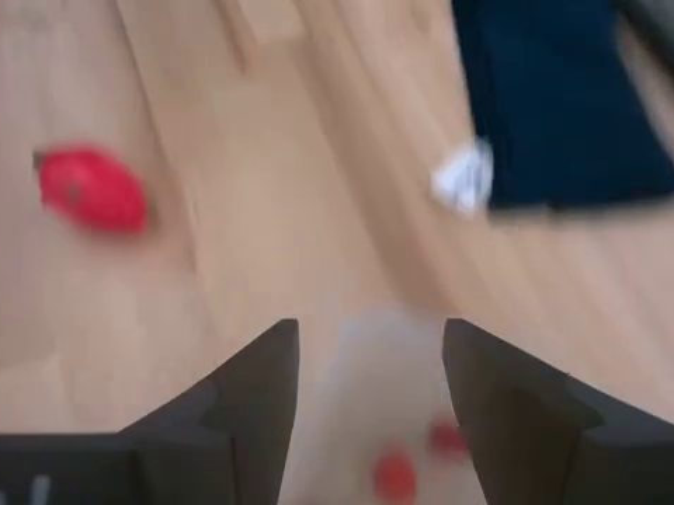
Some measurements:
Tell me how far into the scene point (240, 479) sits, measured from the camera. Give it in millimeters. -> 60 millimeters
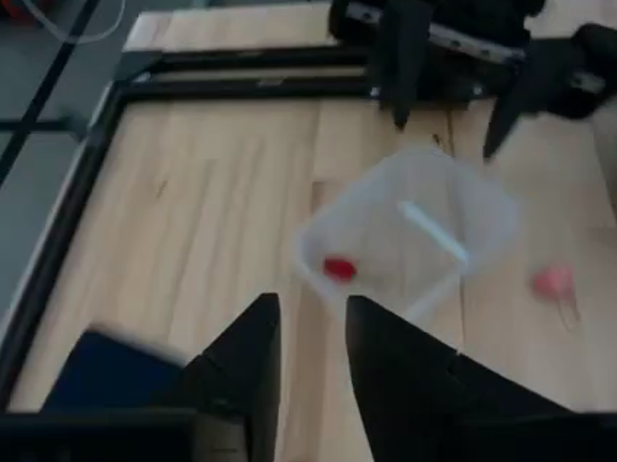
Tell me how far into the scene point (6, 150) sits, measured from the camera. Give it in millimeters. -> 1804 millimeters
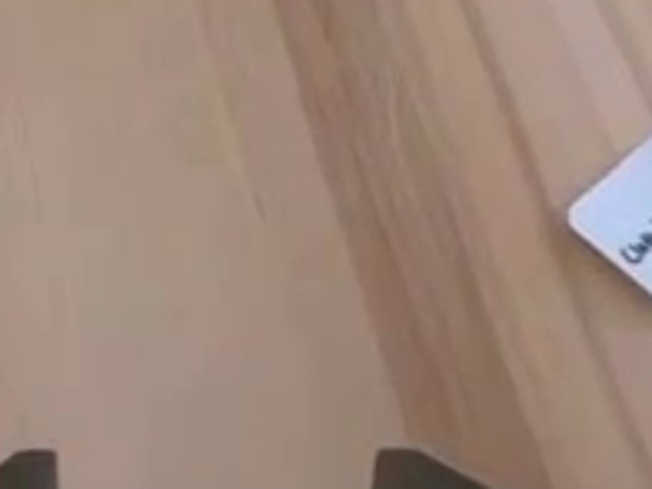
Tell me how far into the scene point (404, 124) sits, measured from the camera. Give it in millimeters. -> 276 millimeters
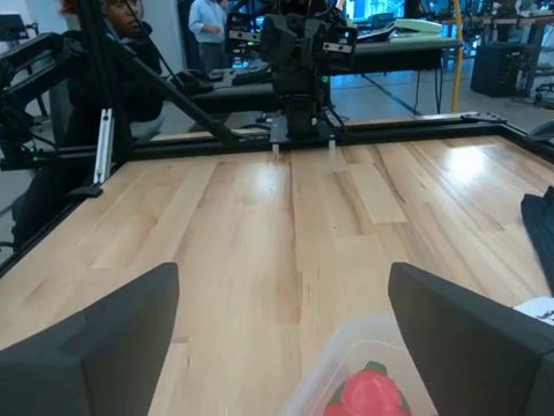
Tell me how far into the scene point (204, 243) sits, measured from the camera. Give it in millimeters. -> 441 millimeters
